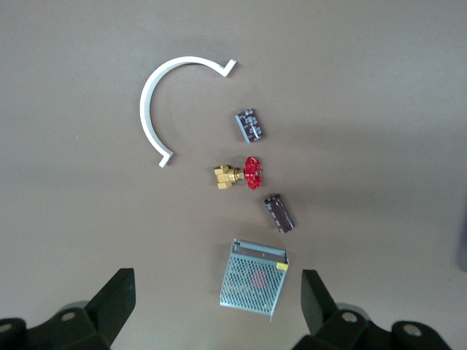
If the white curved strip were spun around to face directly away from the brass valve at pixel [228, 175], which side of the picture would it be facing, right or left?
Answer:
left
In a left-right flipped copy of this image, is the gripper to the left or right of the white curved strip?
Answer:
left
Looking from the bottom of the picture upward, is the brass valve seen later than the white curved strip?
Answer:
no
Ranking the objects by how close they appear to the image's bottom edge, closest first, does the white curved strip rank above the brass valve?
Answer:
no
